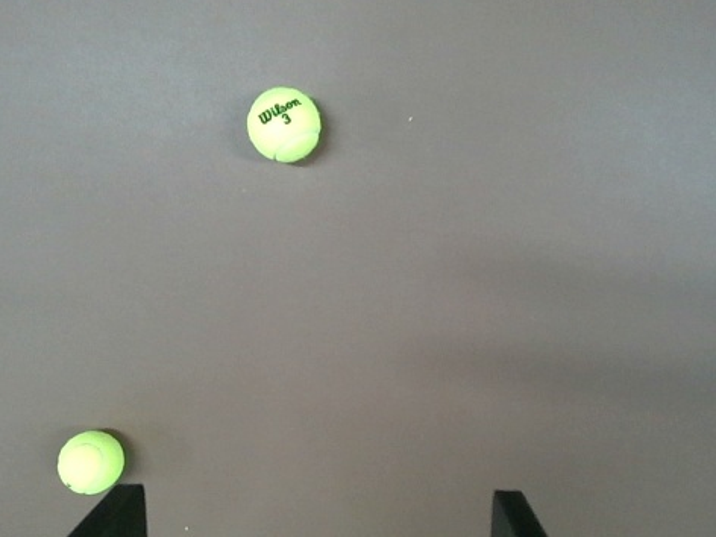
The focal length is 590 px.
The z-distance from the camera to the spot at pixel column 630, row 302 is 62 cm.
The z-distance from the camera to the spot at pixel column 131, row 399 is 65 cm.
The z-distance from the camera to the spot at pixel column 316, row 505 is 67 cm.
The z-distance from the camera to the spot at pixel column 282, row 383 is 64 cm.
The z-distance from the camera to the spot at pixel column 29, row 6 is 59 cm.
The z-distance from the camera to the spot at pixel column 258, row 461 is 66 cm.
